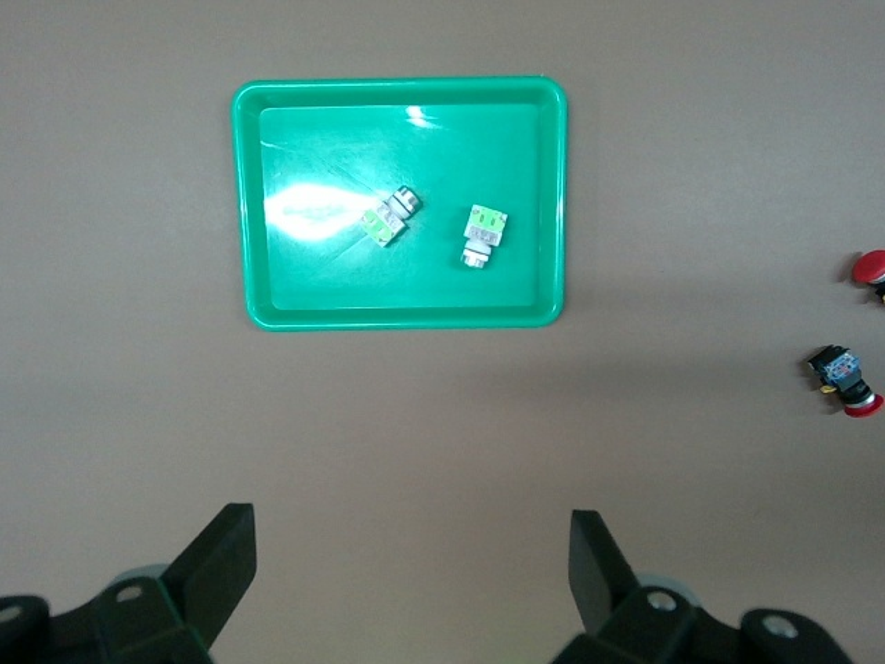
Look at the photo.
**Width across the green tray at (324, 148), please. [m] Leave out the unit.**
0.334

